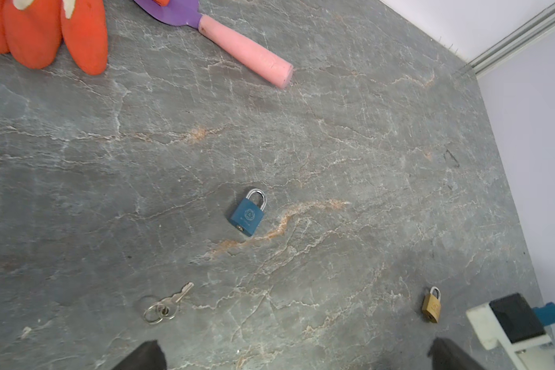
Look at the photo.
In terms of horizontal position, is the brass padlock located at <432, 306> to the right of the gripper? True or false? -> true
Please say whether the brass padlock located at <432, 306> appears left or right of the blue padlock located at <247, 215> in the photo. -> right
Quick one: in the image, is the brass padlock located at <432, 306> down or up from the blue padlock located at <247, 215>? -> down
With a forward move of 40 cm, do the fingertips end up beyond where they'd be level with the brass padlock located at <432, 306>? True or false? -> true
